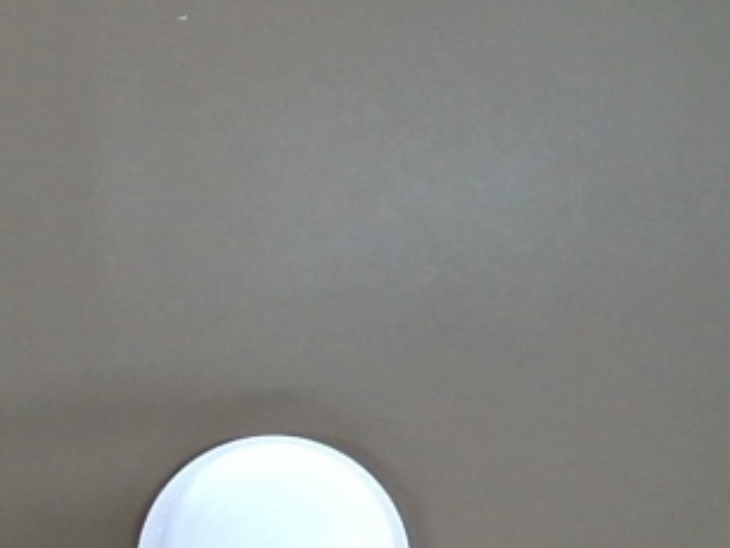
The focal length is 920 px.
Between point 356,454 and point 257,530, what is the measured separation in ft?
0.279

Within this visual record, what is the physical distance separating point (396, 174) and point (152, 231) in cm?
16.7

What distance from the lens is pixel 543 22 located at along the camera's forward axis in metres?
0.636

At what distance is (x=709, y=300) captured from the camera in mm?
649

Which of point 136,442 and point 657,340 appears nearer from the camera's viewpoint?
point 136,442

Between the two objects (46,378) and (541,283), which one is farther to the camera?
(541,283)

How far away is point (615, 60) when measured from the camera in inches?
25.27

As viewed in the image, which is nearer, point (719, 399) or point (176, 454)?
point (176, 454)

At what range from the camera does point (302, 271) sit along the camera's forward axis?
61.8cm

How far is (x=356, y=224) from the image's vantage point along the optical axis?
24.49 inches

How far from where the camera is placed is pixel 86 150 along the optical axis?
0.601 meters

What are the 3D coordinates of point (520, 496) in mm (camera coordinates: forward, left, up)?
(634, -105, -153)

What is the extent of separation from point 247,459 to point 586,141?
0.309 metres

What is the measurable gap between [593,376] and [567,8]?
0.243 m

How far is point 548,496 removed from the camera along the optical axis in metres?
0.636

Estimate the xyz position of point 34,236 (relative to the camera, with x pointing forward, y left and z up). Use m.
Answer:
(0.597, 0.221, 0.026)

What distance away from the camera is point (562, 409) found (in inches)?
25.10

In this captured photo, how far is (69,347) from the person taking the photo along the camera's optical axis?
59.9 centimetres

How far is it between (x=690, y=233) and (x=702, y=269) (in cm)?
2.5

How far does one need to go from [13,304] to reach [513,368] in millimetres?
340

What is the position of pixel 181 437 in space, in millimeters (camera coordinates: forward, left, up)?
(608, 125, -111)
